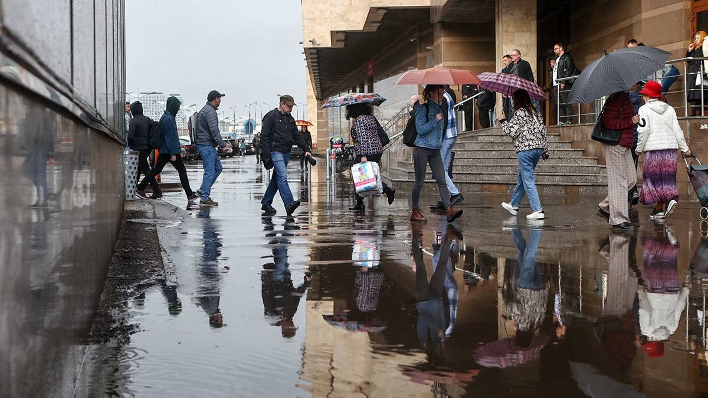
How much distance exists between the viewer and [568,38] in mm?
27094

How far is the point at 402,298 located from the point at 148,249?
3323mm

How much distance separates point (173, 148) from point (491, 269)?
9.75m

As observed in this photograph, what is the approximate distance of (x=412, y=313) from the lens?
18.2 ft

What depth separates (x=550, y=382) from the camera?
4.01m

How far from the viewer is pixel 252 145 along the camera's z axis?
262ft

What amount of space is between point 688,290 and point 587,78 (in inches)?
173

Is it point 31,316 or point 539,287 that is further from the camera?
point 539,287

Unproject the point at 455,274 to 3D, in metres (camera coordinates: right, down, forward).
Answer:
(0.81, 0.60, 7.10)

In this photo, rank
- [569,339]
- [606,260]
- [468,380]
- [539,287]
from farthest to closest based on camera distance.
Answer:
[606,260] > [539,287] > [569,339] > [468,380]

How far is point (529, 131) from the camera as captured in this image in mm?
11383

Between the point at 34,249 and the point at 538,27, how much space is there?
1123 inches

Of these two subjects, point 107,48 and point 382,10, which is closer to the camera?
point 107,48

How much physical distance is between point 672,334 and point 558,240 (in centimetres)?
443

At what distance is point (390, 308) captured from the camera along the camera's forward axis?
572cm

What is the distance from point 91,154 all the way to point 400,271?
2.98 m

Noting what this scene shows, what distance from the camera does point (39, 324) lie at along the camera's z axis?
2797 millimetres

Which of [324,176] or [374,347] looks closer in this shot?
[374,347]

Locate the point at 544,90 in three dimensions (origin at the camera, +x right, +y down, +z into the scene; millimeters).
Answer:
(5241, -2990, 24500)

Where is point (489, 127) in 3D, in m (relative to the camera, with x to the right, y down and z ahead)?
(3.50, -1.85, 22.92)

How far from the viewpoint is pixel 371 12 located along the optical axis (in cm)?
3066

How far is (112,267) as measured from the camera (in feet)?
23.6

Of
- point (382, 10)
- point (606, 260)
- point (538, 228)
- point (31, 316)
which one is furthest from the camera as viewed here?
point (382, 10)
